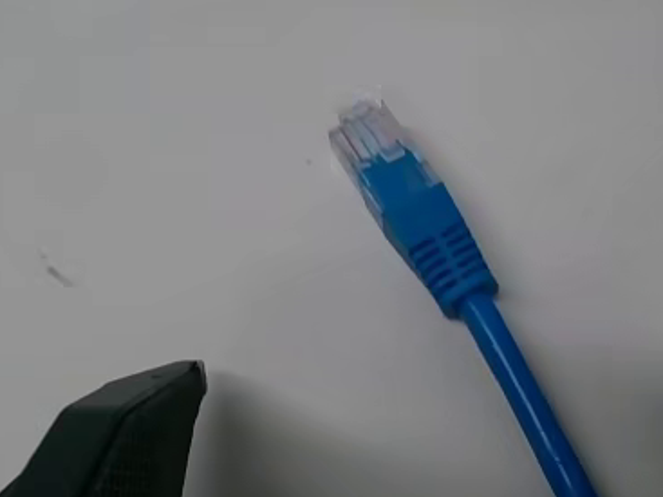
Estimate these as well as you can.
[INFO] depth at pixel x=497, y=362: 9.9 cm
[INFO] depth at pixel x=374, y=273: 11.3 cm
[INFO] depth at pixel x=530, y=494: 9.8 cm
[INFO] depth at pixel x=257, y=496: 10.1 cm
[INFO] depth at pixel x=354, y=134: 11.6 cm
[INFO] depth at pixel x=420, y=156: 11.9 cm
[INFO] pixel x=483, y=243 depth from viewpoint: 11.3 cm
[INFO] estimated 3D distance, pixel x=497, y=362 to pixel x=483, y=243: 2.2 cm
